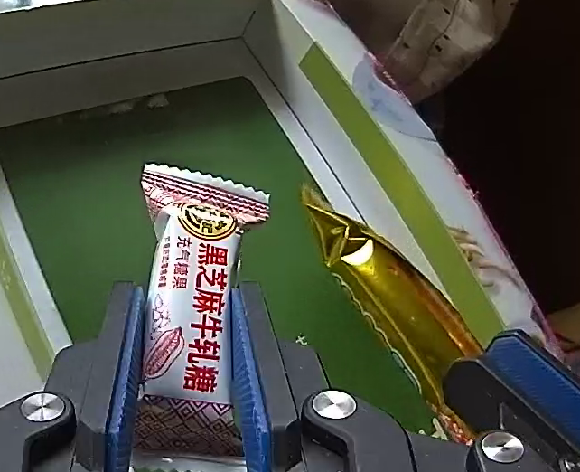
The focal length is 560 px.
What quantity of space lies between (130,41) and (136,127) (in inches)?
1.45

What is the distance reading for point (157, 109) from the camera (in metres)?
0.214

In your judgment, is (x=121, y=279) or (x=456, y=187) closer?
(x=121, y=279)

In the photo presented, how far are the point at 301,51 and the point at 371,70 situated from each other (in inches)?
2.84

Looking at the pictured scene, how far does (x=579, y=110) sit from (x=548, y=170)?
11.7 cm

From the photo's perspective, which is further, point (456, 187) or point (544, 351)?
point (456, 187)

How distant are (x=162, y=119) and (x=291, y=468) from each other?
0.548 ft

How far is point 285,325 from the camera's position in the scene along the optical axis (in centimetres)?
19.9

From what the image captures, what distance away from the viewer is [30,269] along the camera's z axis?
0.163 m

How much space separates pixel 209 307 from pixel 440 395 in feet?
0.308

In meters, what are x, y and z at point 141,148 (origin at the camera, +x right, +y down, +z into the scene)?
(-0.056, -0.033, 0.203)

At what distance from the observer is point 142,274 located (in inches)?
7.15

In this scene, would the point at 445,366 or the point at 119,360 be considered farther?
the point at 445,366

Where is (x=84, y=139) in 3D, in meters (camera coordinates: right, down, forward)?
(-0.076, -0.035, 0.193)

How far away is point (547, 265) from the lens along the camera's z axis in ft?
3.033

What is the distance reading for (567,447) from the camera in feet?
0.424

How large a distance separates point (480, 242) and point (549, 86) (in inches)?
27.59

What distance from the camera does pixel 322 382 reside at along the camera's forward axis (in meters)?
0.093

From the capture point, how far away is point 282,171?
0.230 meters

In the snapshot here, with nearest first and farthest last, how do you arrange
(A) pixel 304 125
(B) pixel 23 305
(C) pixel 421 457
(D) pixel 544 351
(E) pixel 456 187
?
(C) pixel 421 457
(B) pixel 23 305
(D) pixel 544 351
(A) pixel 304 125
(E) pixel 456 187

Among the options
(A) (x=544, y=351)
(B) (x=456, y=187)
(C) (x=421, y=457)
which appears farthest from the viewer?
(B) (x=456, y=187)

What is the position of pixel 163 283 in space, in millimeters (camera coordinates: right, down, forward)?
(-28, 11, 120)

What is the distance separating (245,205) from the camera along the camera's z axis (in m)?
0.140
